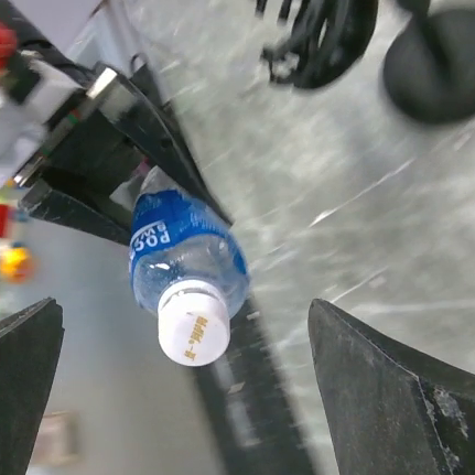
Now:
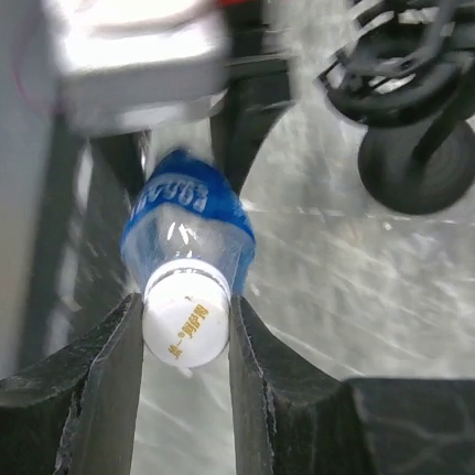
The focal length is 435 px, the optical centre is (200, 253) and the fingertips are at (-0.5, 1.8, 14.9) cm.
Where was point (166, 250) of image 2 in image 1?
[161, 286]
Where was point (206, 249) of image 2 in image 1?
[190, 268]
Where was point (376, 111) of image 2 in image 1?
[322, 66]
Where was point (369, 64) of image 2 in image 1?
[289, 41]
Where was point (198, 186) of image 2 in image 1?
[157, 224]
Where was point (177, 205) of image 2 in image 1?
[150, 249]
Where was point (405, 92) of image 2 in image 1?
[329, 33]
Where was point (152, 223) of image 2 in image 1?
[141, 273]
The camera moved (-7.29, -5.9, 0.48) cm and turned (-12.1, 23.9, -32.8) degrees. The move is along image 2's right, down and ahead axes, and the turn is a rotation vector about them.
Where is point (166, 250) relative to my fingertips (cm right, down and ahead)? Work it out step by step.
Same point in image 1: (161, 286)
Lens distortion: small
With the camera's turn undone = (161, 286) rotated by (12.1, -23.9, 32.8) degrees = (-19, 108)
Parallax in x = -19 - 166 = -185 px
Pixels from centre = -19 - 200 = -219 px
Depth = (focal length · move right - pixels from centre · move ahead) / parallax = (435 · (-7.29) - (-219) · 0.48) / (-185) = (-3171.15 - (-105.12)) / (-185) = -3066.03 / (-185) = 16.6 cm
Right of the camera = (x - centre x) · depth / focal length = (166 - 200) · 16.6 / 435 = -1.3 cm
Down from the camera = (y - centre y) · depth / focal length = (250 - 253) · 16.6 / 435 = -0.1 cm
Offset = (right, down, depth) - fingertips = (-1.3, -0.1, 16.6) - (-0.5, 1.8, 14.9) = (-0.8, -1.9, 1.7) cm
If I closed now, would that point be between the fingertips? no
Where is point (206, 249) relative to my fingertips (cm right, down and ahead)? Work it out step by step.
Same point in image 1: (190, 268)
Lens distortion: small
With the camera's turn undone = (190, 268) rotated by (12.1, -23.9, 32.8) degrees = (24, 111)
Parallax in x = 24 - 206 = -182 px
Pixels from centre = 24 - 200 = -176 px
Depth = (focal length · move right - pixels from centre · move ahead) / parallax = (435 · (-7.29) - (-176) · 0.48) / (-182) = (-3171.15 - (-84.48)) / (-182) = -3086.67 / (-182) = 17.0 cm
Right of the camera = (x - centre x) · depth / focal length = (206 - 200) · 17.0 / 435 = 0.2 cm
Down from the camera = (y - centre y) · depth / focal length = (249 - 253) · 17.0 / 435 = -0.2 cm
Offset = (right, down, depth) - fingertips = (0.2, -0.2, 17.0) - (-0.5, 1.8, 14.9) = (0.7, -2.0, 2.1) cm
If I closed now, would that point be between the fingertips? no
